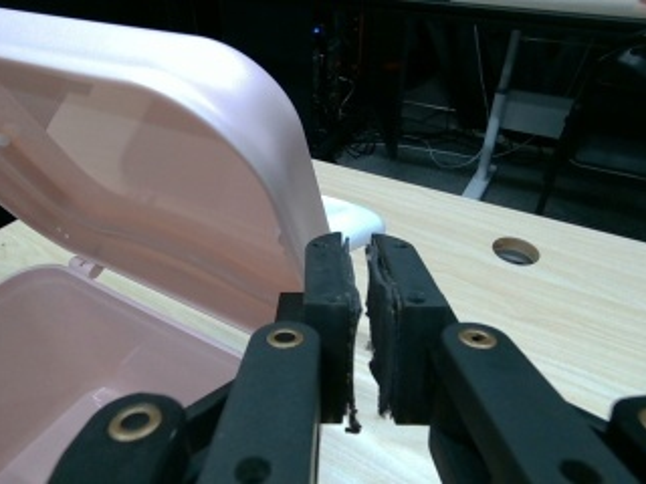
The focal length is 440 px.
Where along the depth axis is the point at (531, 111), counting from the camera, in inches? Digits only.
61.8

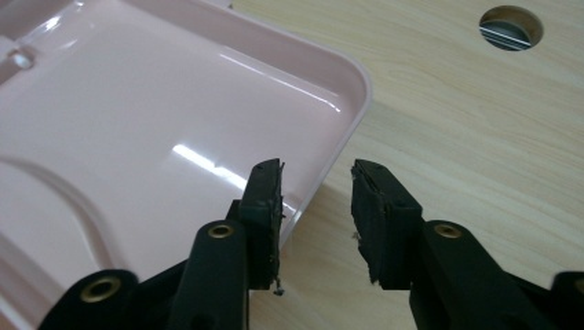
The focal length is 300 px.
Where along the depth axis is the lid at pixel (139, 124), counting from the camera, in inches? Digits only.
6.2

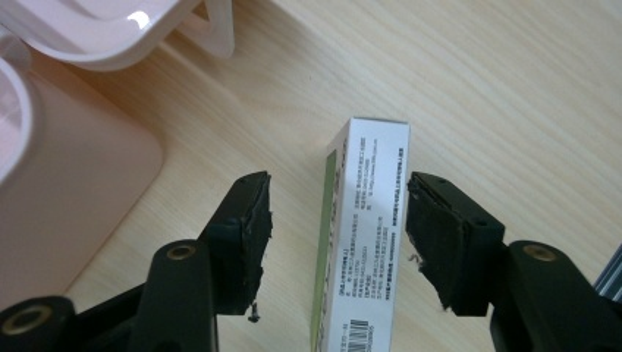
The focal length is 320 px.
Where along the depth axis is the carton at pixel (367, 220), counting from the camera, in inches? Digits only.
5.7

